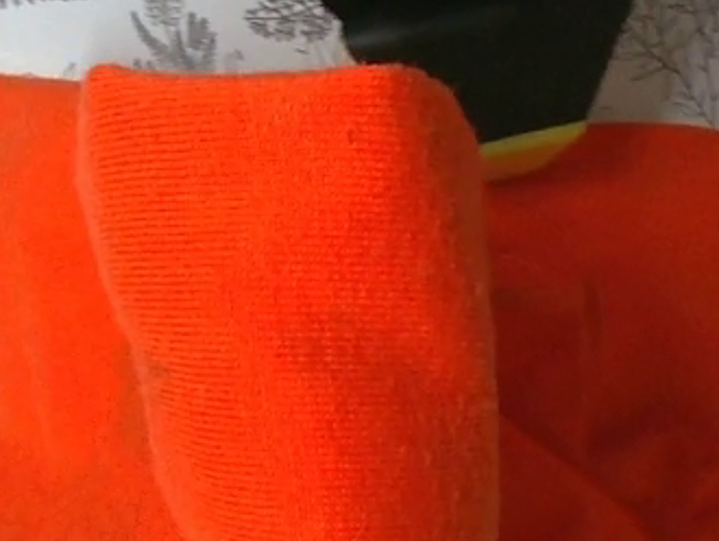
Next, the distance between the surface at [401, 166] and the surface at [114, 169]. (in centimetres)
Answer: 2.6 cm
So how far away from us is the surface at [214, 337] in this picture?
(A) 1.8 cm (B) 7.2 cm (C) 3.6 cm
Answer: B
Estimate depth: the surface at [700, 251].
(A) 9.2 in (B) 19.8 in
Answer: A
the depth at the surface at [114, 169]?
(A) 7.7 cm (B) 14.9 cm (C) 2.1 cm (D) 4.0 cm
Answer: A
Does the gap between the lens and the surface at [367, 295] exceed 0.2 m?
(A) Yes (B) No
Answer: B
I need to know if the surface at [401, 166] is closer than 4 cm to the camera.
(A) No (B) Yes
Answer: A
